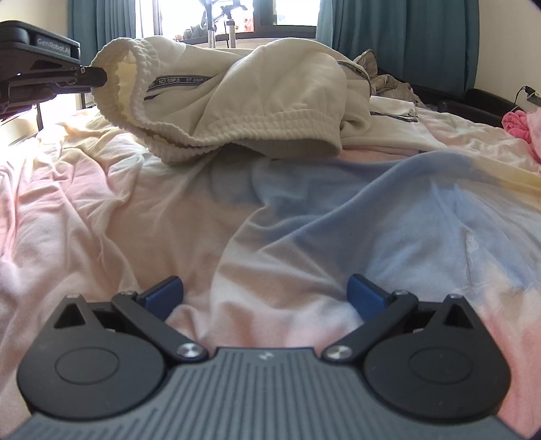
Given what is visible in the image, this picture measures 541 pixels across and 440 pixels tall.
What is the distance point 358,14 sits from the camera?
105.6cm

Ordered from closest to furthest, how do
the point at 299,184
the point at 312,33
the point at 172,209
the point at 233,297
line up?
the point at 233,297 → the point at 172,209 → the point at 299,184 → the point at 312,33

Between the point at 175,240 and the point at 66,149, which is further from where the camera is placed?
the point at 66,149

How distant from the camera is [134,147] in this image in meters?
0.29

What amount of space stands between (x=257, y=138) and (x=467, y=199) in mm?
218

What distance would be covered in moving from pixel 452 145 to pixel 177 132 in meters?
0.46

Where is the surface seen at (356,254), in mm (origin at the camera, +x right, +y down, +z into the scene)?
(57, 22, 148)

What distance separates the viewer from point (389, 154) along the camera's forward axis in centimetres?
29.3

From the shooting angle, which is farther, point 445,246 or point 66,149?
point 66,149

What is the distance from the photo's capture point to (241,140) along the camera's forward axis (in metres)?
0.24

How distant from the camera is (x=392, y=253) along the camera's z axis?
14.2 centimetres

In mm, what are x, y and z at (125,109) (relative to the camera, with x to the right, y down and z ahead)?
(-120, -93, 179)

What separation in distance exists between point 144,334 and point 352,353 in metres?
0.06

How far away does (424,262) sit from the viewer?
133 mm

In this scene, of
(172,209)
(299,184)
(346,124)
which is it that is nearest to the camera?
(172,209)

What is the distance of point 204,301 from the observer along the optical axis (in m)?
0.13

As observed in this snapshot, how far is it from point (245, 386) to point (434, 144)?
37.1 cm

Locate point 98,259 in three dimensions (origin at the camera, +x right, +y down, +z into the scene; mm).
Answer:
(-110, 27, 139)

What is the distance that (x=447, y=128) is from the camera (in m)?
0.41

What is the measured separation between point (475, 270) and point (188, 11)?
2.12 m

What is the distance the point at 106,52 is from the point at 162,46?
0.06m

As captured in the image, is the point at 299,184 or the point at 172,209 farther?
the point at 299,184

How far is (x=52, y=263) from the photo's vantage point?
13.0cm
